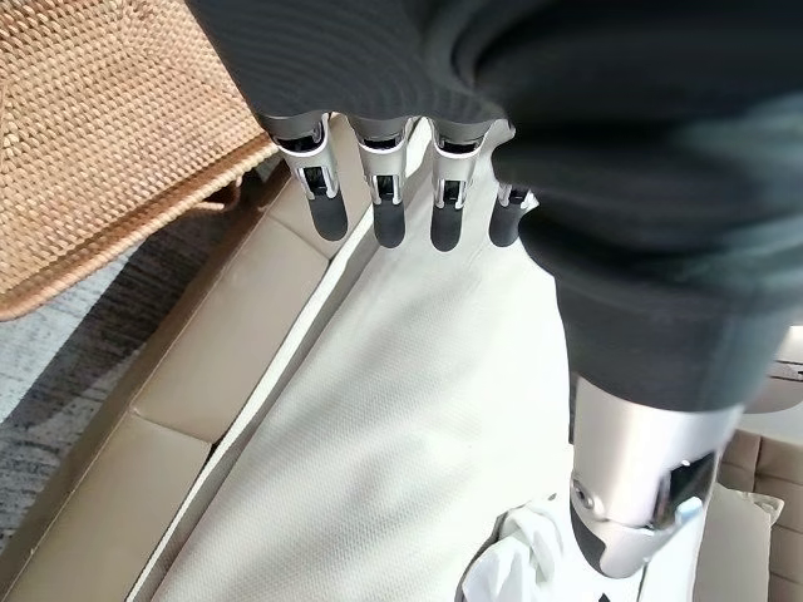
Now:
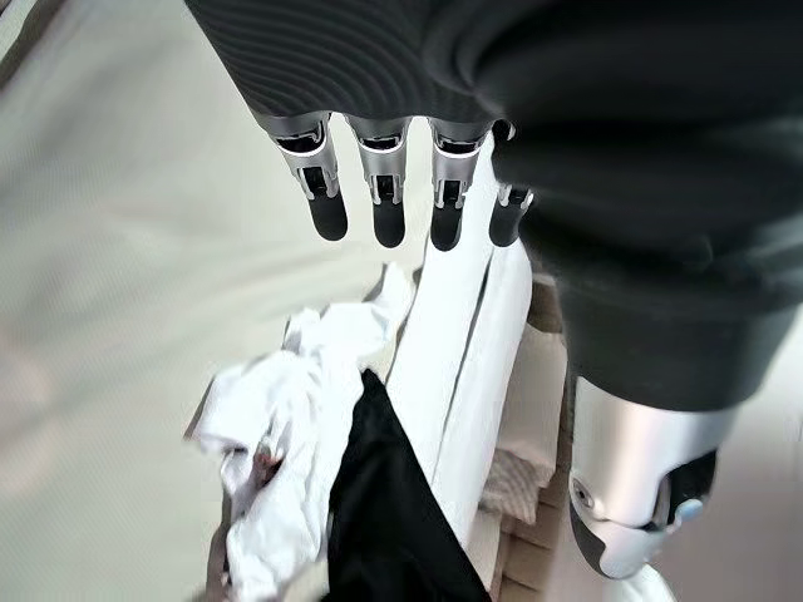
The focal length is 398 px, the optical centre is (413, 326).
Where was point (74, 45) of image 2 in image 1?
[376, 270]
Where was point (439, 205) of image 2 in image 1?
on the gripper
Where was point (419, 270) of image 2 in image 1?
hidden
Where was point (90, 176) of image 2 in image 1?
[387, 377]
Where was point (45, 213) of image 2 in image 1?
[352, 408]
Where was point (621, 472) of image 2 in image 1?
on the gripper
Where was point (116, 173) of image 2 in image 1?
[406, 375]
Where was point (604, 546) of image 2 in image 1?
on the gripper
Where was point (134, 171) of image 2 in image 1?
[420, 373]
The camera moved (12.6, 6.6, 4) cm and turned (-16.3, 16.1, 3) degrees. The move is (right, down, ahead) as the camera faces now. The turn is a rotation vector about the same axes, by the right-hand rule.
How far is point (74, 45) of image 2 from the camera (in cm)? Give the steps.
In image 1: (376, 270)
Lens distortion: small
Corrected for the turn = (376, 270) rotated by (16.3, -16.1, -3) degrees = (240, 142)
Shift in x = 240 − 74 = 166 px
Pixels from centre = 240 − 413 = -173 px
Depth = (focal length × move right − pixels from centre × move ahead) / shift = (398 × 12.6 − (-173) × 4) / 166 = (5014.8 − (-692)) / 166 = 5706.8 / 166 = 34.4 cm
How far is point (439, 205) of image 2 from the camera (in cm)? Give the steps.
In image 1: it moves with the camera, so can't triangulate
Estimated depth ≈ 16.8 cm
